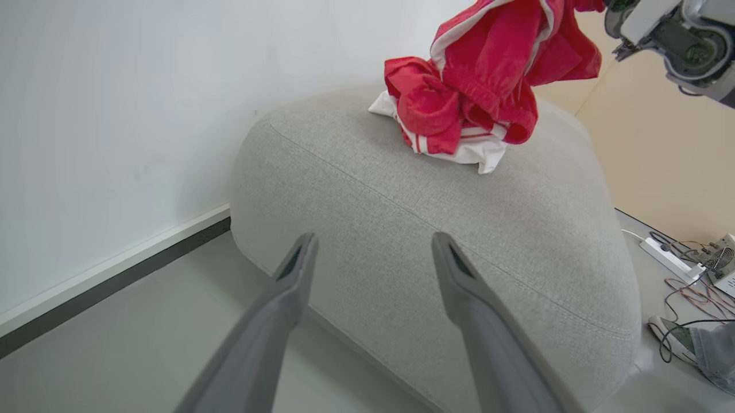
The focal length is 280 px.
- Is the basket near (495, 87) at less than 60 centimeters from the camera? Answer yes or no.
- I can't tell, because I don't see any basket.
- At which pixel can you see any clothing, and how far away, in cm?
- (471, 97), 28.8 centimeters
